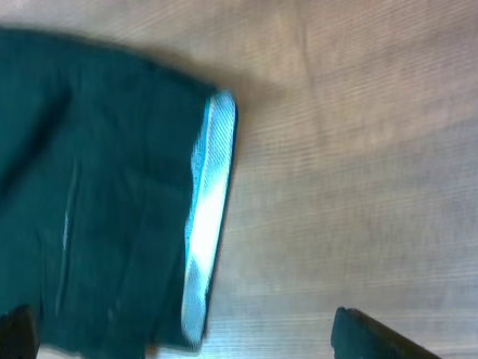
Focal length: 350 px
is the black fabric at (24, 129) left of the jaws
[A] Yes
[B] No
A
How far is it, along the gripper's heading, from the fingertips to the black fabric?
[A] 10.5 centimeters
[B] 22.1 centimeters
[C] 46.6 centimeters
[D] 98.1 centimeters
B
